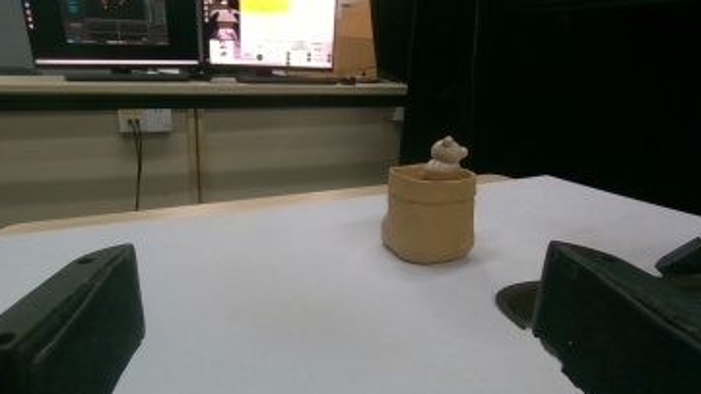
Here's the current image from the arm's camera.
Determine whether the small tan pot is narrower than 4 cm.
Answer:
No.
